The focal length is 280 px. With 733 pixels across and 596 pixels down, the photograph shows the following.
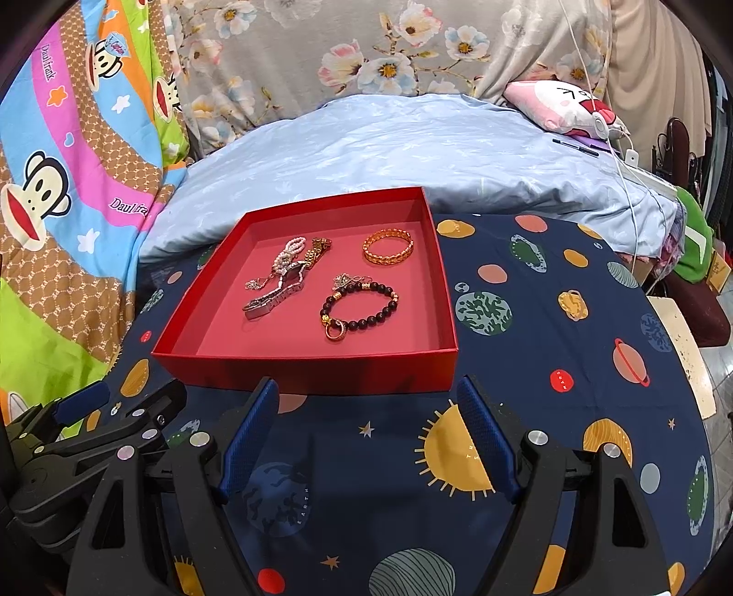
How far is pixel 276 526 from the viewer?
0.447 ft

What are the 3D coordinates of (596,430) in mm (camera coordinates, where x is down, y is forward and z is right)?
(87, 140, 164)

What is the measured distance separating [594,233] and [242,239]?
0.496 m

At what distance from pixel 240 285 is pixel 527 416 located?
31.8 cm

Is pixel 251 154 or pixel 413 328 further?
pixel 251 154

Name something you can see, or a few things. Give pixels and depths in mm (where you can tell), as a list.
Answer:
- pink cartoon pillow (559, 107): 559 mm
- floral cloth (366, 46)
- pale blue quilt (412, 146): 498 mm
- navy planet-print sheet (526, 321): 218 mm
- shallow red cardboard tray (320, 371): 174 mm
- gold woven bangle (388, 246)

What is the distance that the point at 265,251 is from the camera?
35.7cm

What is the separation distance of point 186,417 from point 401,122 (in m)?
0.824

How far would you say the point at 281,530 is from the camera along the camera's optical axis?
0.439 feet

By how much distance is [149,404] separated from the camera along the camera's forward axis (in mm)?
104

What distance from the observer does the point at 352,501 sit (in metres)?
0.146

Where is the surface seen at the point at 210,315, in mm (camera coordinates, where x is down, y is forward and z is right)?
(7, 275, -171)

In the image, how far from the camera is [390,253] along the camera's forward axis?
309 millimetres

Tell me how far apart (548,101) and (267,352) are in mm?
1022

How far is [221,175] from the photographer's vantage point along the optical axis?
0.572 m

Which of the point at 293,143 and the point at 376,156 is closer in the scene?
the point at 376,156

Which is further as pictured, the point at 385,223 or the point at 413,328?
the point at 385,223

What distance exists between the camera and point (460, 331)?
222mm
